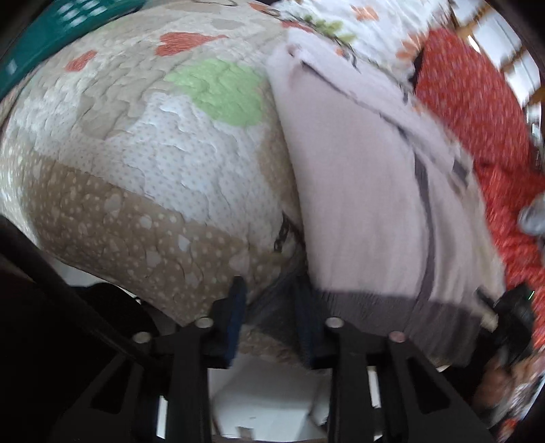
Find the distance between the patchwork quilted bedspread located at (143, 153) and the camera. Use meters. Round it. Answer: Around 0.11m
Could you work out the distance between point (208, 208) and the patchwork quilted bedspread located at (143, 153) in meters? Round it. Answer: Around 0.06m
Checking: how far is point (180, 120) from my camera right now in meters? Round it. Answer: Around 0.12m
